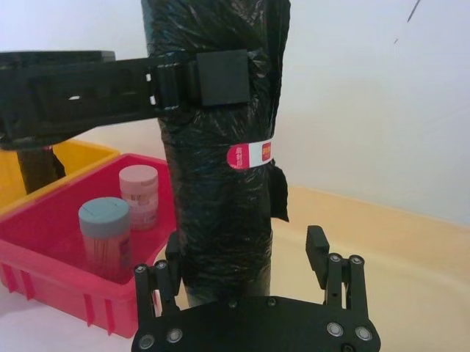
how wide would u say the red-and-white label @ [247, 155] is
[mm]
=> 10 mm.
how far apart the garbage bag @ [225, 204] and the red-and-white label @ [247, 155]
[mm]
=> 23 mm.
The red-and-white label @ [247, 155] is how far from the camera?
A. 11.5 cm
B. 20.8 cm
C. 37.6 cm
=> A. 11.5 cm
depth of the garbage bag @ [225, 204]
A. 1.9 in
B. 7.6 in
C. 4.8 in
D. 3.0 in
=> C. 4.8 in
